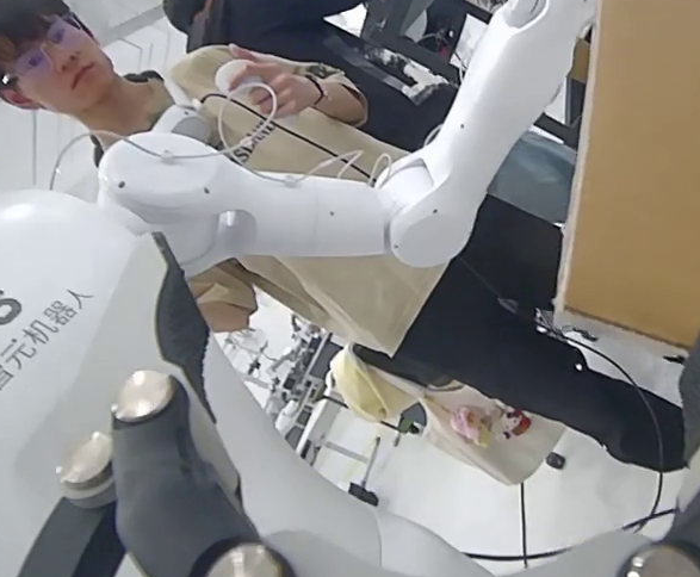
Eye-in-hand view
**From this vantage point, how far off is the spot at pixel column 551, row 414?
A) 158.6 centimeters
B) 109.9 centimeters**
B)

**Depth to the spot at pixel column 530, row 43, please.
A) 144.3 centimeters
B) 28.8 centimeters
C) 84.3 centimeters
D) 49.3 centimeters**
D)

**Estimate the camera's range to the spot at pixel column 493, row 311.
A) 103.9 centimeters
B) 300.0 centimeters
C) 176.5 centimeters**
A)

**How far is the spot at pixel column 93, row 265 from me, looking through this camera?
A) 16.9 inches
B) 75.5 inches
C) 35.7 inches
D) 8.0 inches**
A)

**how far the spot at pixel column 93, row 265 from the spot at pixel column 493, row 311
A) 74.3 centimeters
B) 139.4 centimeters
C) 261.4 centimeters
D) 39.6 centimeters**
A)

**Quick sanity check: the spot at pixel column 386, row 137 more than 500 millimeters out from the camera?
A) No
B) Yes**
B)

